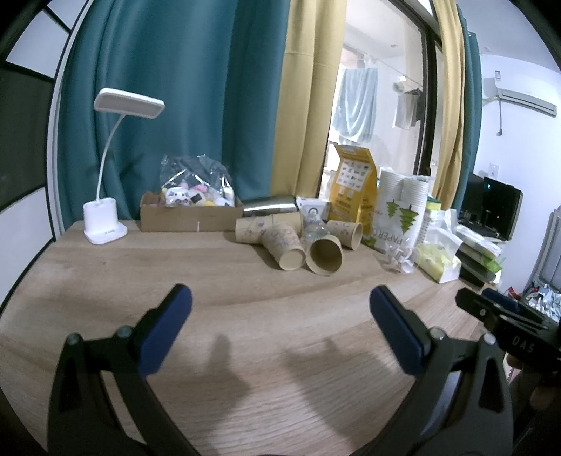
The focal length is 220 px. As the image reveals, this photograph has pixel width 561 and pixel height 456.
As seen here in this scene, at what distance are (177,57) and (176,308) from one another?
1.903ft

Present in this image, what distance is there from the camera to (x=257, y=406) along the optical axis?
0.149m

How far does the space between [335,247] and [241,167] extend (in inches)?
12.98

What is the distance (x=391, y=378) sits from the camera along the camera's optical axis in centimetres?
18.3

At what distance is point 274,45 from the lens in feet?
1.260

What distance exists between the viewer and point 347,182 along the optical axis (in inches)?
23.62

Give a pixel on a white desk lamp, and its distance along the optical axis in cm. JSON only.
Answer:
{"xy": [105, 225], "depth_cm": 36.9}

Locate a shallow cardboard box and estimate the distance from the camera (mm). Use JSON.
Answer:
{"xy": [189, 219], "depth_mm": 475}

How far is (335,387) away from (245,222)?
362mm

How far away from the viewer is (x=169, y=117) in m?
0.437

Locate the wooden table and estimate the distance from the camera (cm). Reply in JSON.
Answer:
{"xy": [123, 267], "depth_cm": 30.2}

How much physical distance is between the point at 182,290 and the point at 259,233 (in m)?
0.356

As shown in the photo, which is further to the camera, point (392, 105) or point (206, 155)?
point (392, 105)

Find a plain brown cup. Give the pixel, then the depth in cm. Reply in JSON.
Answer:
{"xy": [324, 253], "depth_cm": 42.4}

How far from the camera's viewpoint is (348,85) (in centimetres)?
149.0

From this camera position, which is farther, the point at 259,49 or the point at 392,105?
the point at 392,105

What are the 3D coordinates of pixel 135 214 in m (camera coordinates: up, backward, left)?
(0.038, -0.500, 0.401)

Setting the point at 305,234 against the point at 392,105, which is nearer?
the point at 305,234

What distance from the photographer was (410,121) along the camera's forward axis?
1557 millimetres

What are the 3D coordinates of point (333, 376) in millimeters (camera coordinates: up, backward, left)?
(-165, -191, -60)

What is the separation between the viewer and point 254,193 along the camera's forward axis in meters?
0.594

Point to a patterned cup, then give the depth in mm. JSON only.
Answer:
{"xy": [283, 246], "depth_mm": 389}
